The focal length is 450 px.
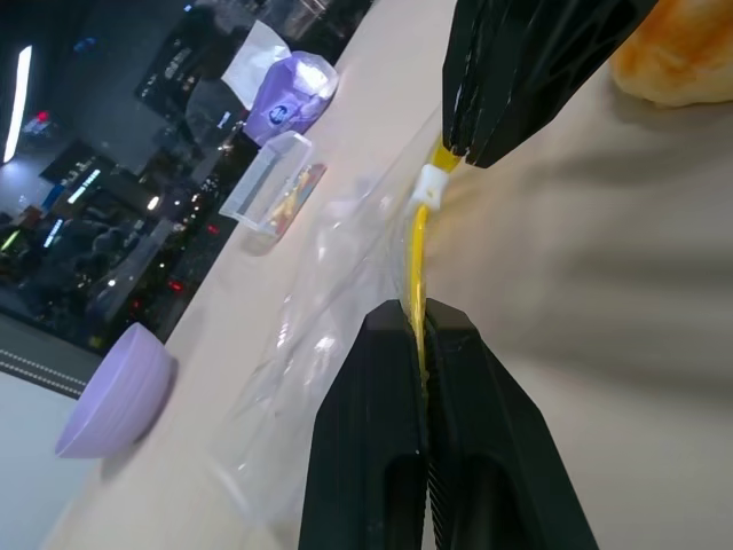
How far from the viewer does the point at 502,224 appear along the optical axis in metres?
0.177

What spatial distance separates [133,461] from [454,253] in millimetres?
346

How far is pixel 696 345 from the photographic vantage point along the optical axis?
0.101m

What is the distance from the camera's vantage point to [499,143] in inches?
3.77

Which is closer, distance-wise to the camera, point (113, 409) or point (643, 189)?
point (643, 189)

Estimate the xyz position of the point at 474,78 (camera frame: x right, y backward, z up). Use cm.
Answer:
(2.2, -9.2, 4.1)

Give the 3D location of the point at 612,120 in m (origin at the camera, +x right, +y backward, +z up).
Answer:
(0.090, -0.163, 0.057)

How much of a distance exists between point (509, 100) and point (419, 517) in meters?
0.075

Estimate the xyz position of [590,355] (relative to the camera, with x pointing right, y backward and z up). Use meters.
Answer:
(0.059, -0.118, -0.020)

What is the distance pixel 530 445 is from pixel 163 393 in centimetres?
41.7

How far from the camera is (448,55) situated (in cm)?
9.8

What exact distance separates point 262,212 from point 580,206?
0.364 m

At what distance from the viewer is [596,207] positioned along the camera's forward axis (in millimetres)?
146

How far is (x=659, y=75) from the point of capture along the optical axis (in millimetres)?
146

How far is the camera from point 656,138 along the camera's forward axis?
14.4cm

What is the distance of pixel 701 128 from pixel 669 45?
0.031 metres

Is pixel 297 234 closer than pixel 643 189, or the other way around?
pixel 643 189

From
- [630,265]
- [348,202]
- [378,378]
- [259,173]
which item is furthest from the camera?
[259,173]

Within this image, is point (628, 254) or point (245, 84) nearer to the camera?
point (628, 254)

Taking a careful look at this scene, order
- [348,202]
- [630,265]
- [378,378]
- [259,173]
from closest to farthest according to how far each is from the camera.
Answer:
[378,378], [630,265], [348,202], [259,173]

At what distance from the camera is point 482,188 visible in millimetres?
200

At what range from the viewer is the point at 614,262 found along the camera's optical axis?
129 mm

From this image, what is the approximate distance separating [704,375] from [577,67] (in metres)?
0.070
